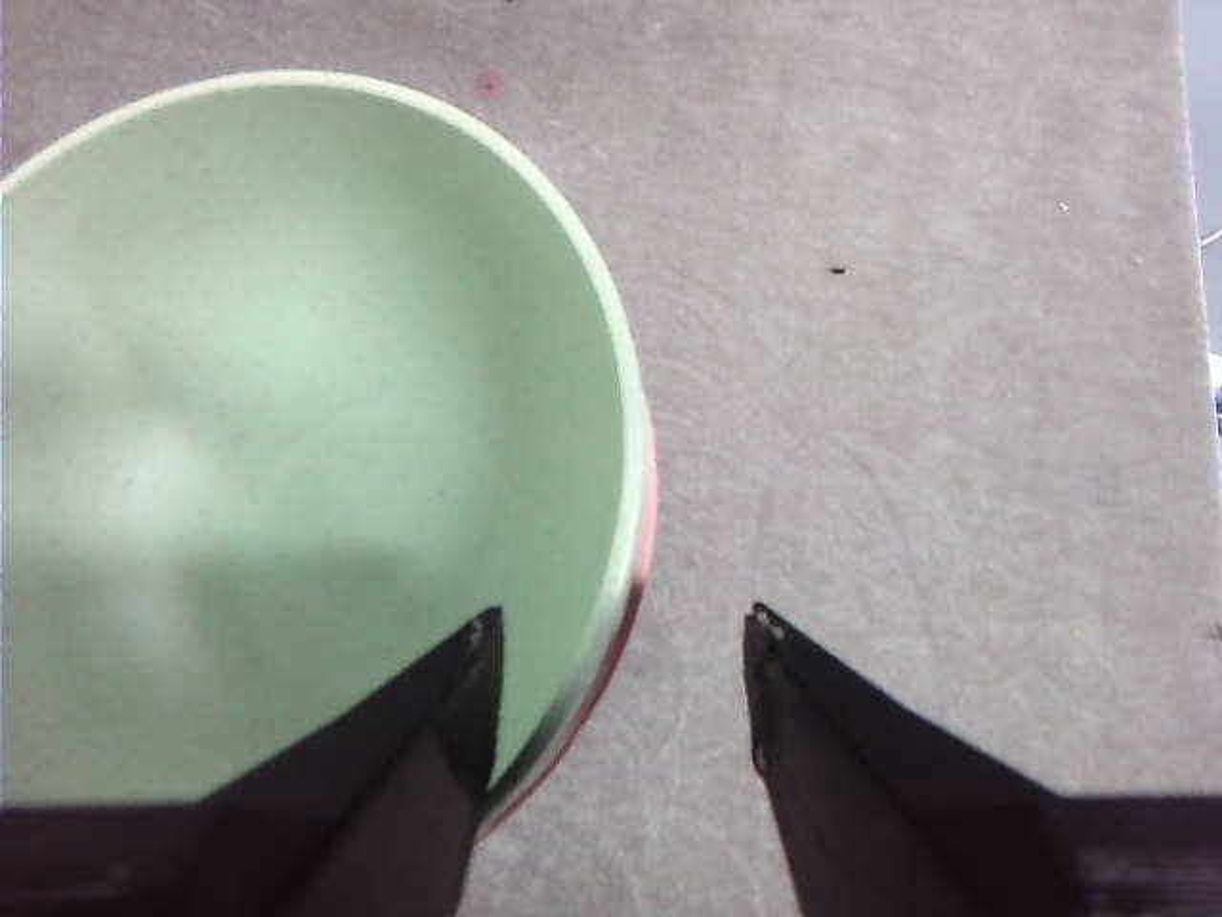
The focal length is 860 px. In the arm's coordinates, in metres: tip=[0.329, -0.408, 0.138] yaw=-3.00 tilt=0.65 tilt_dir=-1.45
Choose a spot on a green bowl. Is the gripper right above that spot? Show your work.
Green bowl: at (325, 405)
Going straight down, the gripper lands at: (624, 638)
Offset right in the image ≈ -0.071 m
Offset up in the image ≈ 0.061 m
Image right, in the arm's axes = (cos(yaw), sin(yaw)) = (cos(-3.00), sin(-3.00)) = (-0.990, -0.141)
Image up, in the arm's axes = (-sin(yaw), cos(yaw)) = (0.141, -0.990)
Move = offset right · image right + offset up · image up = -0.071 · (-0.990, -0.141) + 0.061 · (0.141, -0.990) = (0.079, -0.050) m
New position = tip + move = (0.329, -0.408) + (0.079, -0.050) = (0.408, -0.458) m
Length of the move = √(0.079² + (-0.050)²) = 0.093 m
Lined up (within 0.02 m)? 0.093 ≥ 0.02, so no
